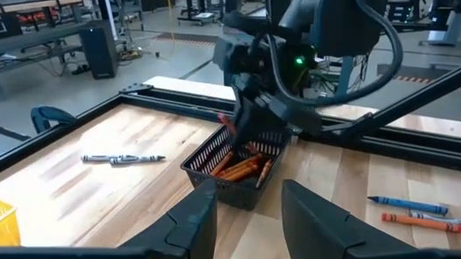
Prompt: Reading across the image the way English is read, which one comes earlier, the orange-red crayon at (390, 217) or the orange crayon at (229, 156)?
Response: The orange crayon.

Prompt: If the image is rotated 180 degrees, which side of the orange crayon at (229, 156) does the orange-red crayon at (390, 217) end up on: right or left?
Response: Left.

